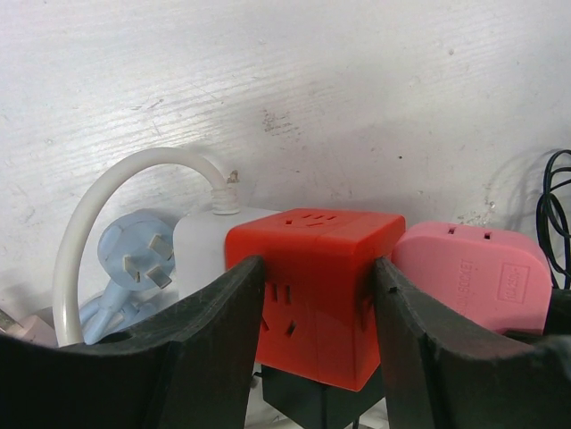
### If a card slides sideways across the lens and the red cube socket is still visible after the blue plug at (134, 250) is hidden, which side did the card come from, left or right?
Left

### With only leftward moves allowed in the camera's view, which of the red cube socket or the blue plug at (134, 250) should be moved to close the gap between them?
The red cube socket

